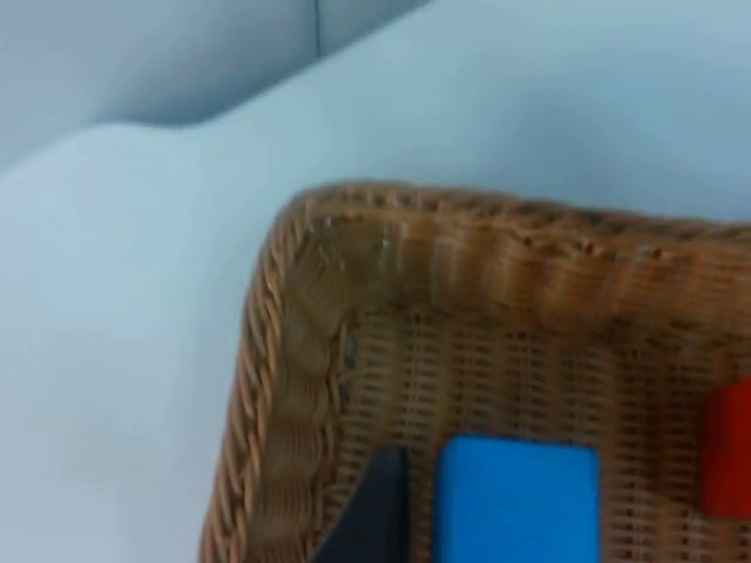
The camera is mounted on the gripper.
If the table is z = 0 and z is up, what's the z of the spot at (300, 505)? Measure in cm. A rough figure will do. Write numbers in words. two centimetres
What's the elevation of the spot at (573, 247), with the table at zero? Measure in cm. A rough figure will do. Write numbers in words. six centimetres
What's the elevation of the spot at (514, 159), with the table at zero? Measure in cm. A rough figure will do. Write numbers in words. zero centimetres
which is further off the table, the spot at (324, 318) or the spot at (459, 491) the spot at (459, 491)
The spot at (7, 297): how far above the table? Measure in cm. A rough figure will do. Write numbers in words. zero centimetres
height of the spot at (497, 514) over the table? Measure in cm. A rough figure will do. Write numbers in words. six centimetres
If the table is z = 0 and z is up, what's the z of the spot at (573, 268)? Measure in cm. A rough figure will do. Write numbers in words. five centimetres
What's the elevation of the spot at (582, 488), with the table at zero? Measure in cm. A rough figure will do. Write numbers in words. six centimetres
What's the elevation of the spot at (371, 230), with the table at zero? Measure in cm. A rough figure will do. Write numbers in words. five centimetres
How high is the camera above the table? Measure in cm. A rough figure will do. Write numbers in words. thirty-one centimetres
